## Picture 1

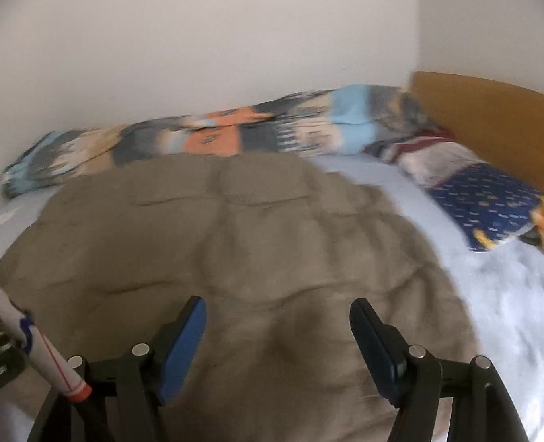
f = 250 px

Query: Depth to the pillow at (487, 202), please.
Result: Looks like 39.2 centimeters.
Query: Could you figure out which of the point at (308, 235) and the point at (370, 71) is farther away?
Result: The point at (370, 71) is the farther one.
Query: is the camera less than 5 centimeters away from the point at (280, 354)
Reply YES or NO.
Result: NO
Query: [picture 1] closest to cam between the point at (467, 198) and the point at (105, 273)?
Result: The point at (105, 273) is closest.
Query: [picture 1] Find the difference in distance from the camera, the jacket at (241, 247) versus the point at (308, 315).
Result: 3.2 centimeters behind.
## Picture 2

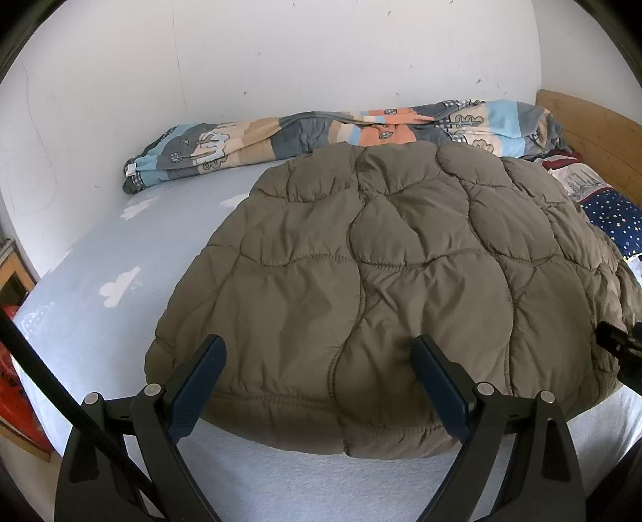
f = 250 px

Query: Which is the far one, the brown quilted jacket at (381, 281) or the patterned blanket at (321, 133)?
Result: It would be the patterned blanket.
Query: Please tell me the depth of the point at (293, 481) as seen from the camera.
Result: Its depth is about 12.5 centimeters.
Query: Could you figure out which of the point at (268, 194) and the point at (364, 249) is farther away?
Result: The farther one is the point at (268, 194).
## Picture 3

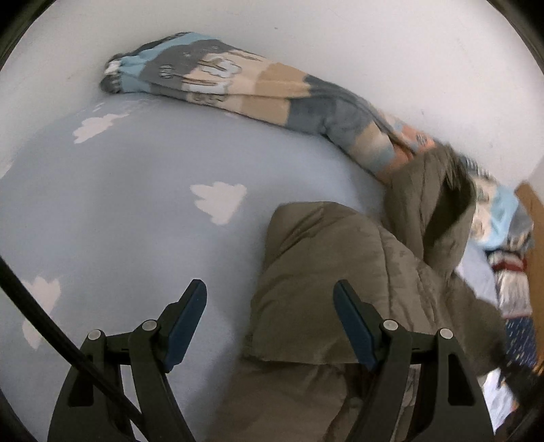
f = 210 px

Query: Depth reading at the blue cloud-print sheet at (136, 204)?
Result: Close to 24.2 centimeters.
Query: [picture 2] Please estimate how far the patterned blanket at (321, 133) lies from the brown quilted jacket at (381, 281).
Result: ~67.0 centimeters
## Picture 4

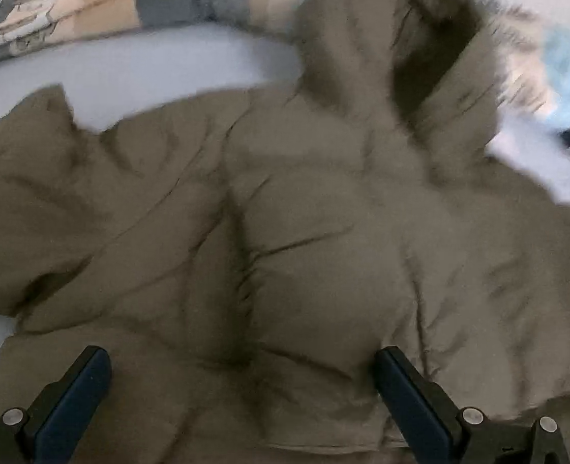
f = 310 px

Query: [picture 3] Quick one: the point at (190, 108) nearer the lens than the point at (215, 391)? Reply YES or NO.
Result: NO
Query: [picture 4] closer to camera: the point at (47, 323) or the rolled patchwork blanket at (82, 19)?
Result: It's the point at (47, 323).
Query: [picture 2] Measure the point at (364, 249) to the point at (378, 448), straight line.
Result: They're about 12.2 centimeters apart.
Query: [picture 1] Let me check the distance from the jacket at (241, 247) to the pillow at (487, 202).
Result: I'd say 54.9 centimeters.
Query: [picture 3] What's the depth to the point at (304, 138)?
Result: Around 48.0 centimeters.
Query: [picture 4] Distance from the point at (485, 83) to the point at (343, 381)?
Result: Straight line: 33.1 centimeters.
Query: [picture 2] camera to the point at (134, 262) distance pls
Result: I'd estimate 36.4 centimeters.
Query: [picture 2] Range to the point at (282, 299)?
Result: Roughly 14.6 centimeters.
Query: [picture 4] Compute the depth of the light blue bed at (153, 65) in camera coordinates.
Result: Depth: 33.1 centimeters.
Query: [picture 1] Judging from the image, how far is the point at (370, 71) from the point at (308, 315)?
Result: About 133.0 centimeters apart.
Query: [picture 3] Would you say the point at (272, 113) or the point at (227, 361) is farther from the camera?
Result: Farther: the point at (272, 113)
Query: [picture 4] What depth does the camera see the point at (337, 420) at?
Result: It's roughly 10.4 centimeters from the lens.
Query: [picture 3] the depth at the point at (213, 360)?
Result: About 16.4 centimeters.
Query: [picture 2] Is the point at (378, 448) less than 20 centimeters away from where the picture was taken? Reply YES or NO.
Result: YES
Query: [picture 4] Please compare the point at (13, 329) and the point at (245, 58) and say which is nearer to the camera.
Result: The point at (13, 329) is nearer.
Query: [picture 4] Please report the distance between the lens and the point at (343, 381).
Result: 11.0 centimeters or so.
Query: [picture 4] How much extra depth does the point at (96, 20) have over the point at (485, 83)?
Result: Roughly 7.7 centimeters farther from the camera.
